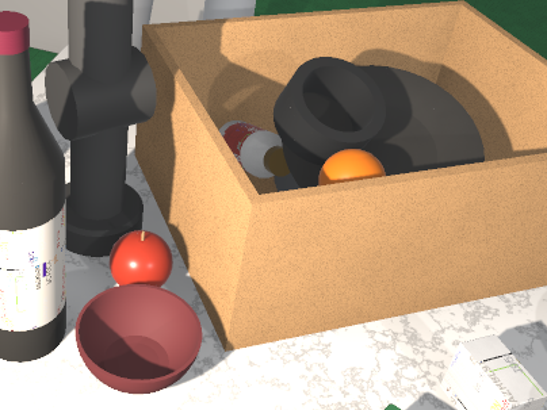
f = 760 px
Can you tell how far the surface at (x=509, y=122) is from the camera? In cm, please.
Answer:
89 cm
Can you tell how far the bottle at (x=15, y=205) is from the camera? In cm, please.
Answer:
52 cm
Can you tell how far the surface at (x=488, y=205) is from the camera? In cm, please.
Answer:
70 cm
